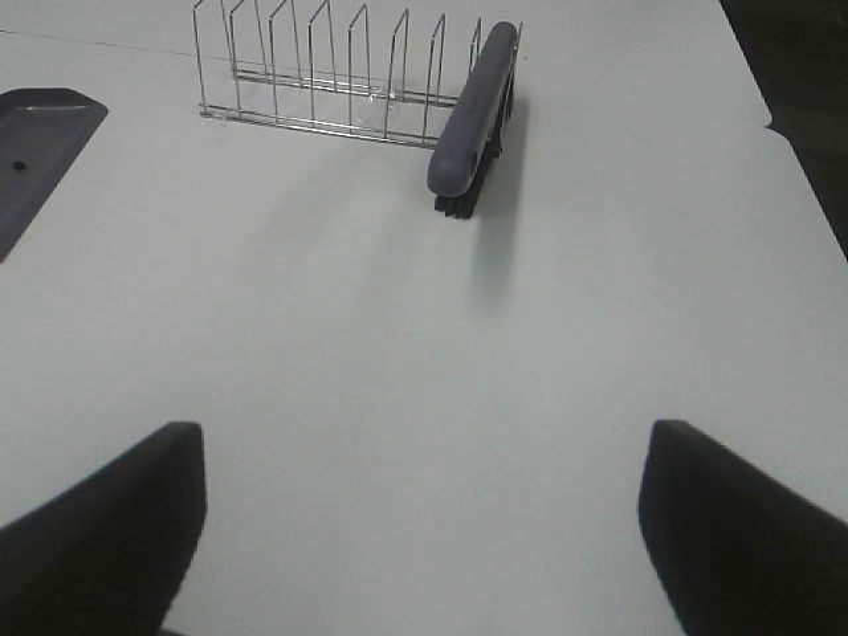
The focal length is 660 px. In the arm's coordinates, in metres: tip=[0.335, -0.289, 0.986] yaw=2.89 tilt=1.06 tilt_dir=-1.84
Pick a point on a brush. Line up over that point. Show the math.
Brush: pixel (473, 109)
Spot straight below the gripper: below the picture
Error right in the picture ≈ 0.050 m
Error up in the picture ≈ 0.366 m
Picture right, in the arm's axes = (cos(yaw), sin(yaw)) = (cos(2.89), sin(2.89)) = (-0.969, 0.249)
Picture up, in the arm's axes = (-sin(yaw), cos(yaw)) = (-0.249, -0.969)
Move = error right × picture right + error up × picture up = 0.050 × (-0.969, 0.249) + 0.366 × (-0.249, -0.969) = (-0.140, -0.342) m
New position = tip + move = (0.335, -0.289) + (-0.140, -0.342) = (0.195, -0.631) m
Distance to move = √((-0.140)² + (-0.342)²) = 0.370 m
Lined up before moving (within 0.02 m)? 0.370 ≥ 0.02, so no
